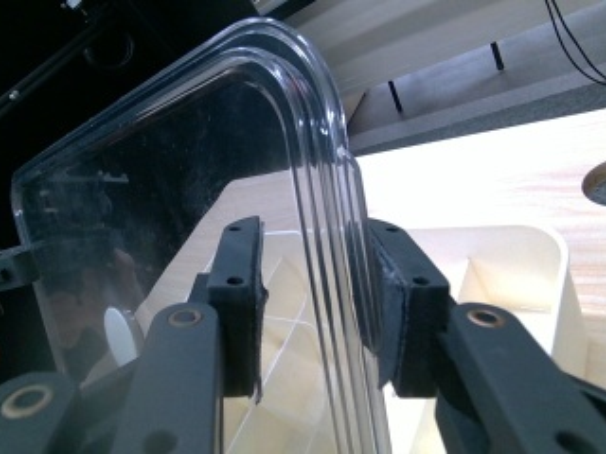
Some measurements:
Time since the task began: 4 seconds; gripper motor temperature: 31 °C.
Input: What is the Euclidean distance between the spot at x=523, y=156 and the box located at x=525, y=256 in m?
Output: 0.161
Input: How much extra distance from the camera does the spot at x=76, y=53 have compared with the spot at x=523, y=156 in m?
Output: 0.862
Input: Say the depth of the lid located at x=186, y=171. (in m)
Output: 0.179
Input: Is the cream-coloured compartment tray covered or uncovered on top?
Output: The cream-coloured tray is uncovered, with its compartments exposed.
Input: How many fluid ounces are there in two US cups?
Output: There are 16 US fluid ounces in two US cups.
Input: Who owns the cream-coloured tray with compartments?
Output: I can't tell from the photo who owns the tray.
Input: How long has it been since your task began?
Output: It has been 4 seconds since the task began.
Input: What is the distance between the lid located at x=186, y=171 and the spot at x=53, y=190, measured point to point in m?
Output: 0.142
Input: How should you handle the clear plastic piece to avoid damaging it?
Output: Grip gently, avoid bending it
